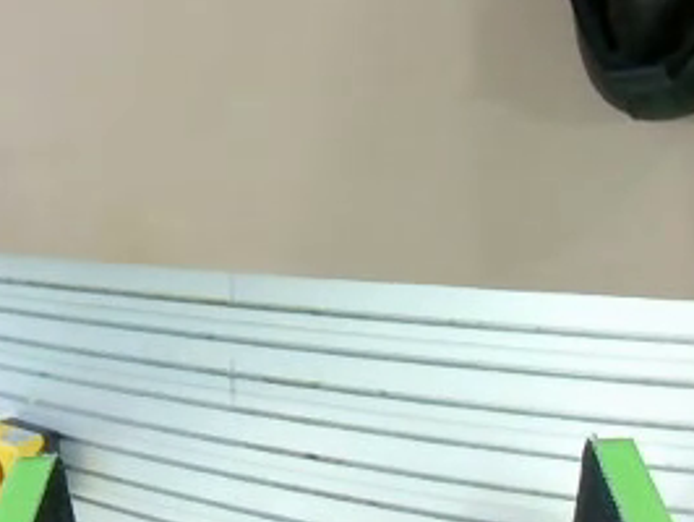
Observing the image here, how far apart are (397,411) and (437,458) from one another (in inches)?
1.84

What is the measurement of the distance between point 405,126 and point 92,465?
52.3cm

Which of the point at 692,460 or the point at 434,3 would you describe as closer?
the point at 434,3

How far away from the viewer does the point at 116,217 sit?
2.146 ft

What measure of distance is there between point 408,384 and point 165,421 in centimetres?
24.6

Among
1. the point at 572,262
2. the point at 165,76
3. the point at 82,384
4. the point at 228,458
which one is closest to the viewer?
the point at 572,262

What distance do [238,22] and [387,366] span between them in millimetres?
285

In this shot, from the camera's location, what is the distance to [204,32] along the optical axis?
600 mm

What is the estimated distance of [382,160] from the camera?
0.55 metres

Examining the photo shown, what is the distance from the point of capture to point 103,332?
0.86m

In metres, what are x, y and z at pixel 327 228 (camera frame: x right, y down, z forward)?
(-0.012, -0.020, 0.574)

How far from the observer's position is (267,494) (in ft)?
2.59

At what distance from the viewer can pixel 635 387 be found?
0.63m

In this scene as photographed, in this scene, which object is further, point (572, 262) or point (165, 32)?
point (165, 32)

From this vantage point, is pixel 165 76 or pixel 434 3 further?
pixel 165 76

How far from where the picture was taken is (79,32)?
0.65 metres

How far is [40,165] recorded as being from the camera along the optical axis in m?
0.69

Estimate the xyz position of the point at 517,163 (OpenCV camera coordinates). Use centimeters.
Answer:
(9.4, -5.3, 51.2)

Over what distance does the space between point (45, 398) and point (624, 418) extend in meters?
0.56

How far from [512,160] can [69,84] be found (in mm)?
336

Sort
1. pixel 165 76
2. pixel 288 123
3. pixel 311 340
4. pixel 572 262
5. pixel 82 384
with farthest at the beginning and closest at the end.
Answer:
pixel 82 384
pixel 311 340
pixel 165 76
pixel 288 123
pixel 572 262

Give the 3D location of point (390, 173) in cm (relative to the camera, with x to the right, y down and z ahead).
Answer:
(2.5, -5.0, 54.9)

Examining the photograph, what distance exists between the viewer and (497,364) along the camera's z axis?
0.68m
